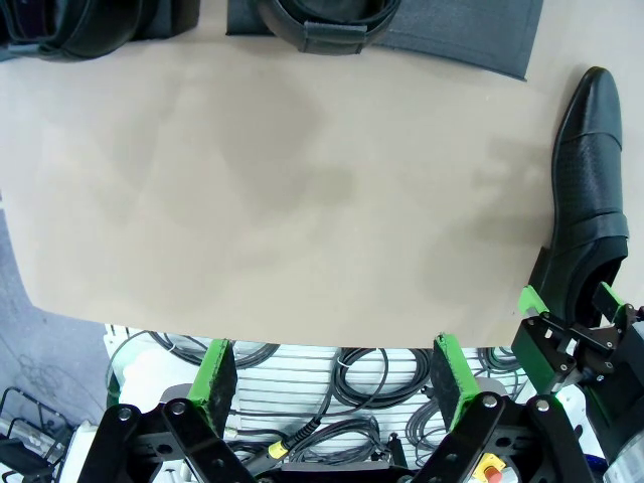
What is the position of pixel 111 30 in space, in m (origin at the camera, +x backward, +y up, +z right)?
(-0.148, 0.114, -0.113)

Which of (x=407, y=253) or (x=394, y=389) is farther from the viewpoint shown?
(x=394, y=389)

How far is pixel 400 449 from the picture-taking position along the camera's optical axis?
0.655m

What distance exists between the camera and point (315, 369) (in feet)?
1.944

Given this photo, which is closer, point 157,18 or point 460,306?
point 157,18

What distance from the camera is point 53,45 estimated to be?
0.114 m

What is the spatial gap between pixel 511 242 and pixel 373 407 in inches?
16.69

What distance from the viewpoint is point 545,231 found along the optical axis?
1.120 feet

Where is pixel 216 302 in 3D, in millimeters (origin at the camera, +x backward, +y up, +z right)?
(-358, -60, -107)

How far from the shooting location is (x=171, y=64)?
25.8cm

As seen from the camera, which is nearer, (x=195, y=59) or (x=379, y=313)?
(x=195, y=59)

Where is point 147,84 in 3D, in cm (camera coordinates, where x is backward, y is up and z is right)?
(-26.3, 13.4, -14.7)

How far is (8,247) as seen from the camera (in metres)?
1.252

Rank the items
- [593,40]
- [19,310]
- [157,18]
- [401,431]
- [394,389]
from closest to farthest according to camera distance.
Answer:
[157,18]
[593,40]
[394,389]
[401,431]
[19,310]

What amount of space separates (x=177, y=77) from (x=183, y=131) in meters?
0.046

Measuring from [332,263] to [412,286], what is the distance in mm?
87

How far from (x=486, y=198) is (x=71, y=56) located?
1.131ft

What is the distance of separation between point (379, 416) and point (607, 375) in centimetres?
55.1

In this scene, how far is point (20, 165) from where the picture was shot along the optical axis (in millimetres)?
280

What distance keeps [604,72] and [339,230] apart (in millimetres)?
306

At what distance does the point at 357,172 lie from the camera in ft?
1.008

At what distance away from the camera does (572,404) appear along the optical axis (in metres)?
0.551

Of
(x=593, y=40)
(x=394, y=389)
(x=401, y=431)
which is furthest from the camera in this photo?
(x=401, y=431)
